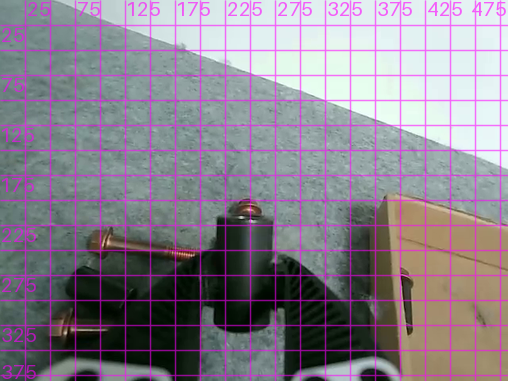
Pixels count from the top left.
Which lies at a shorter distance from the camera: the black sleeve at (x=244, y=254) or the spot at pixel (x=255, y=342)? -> black sleeve at (x=244, y=254)
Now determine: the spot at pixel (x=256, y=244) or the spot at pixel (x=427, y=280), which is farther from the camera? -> spot at pixel (x=427, y=280)
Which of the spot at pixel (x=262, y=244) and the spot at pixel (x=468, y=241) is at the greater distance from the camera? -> spot at pixel (x=468, y=241)
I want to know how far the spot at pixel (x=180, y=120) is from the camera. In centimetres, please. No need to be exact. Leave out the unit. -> 34
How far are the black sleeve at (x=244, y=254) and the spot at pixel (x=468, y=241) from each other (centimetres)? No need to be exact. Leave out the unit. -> 23
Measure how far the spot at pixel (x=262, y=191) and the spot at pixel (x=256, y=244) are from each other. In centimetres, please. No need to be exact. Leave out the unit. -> 18
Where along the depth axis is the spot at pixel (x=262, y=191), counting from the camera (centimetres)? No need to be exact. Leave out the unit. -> 30
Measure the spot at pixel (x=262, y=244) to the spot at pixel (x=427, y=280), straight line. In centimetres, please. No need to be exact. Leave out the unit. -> 20
